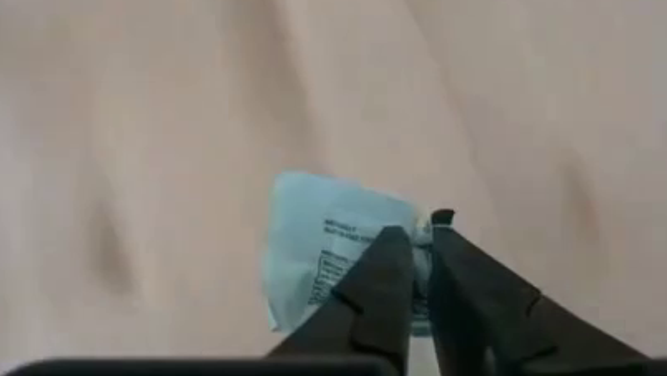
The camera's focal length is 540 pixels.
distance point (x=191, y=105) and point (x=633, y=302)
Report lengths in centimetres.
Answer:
I'd say 16.0 centimeters.
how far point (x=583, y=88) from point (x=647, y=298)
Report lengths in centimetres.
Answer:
Straight line: 6.0 centimeters.
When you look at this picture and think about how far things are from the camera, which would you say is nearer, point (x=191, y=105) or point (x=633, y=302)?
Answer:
That would be point (x=633, y=302).
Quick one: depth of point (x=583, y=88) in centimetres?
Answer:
Close to 14.8 centimeters.
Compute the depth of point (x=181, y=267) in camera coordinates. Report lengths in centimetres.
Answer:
Roughly 20.1 centimeters.
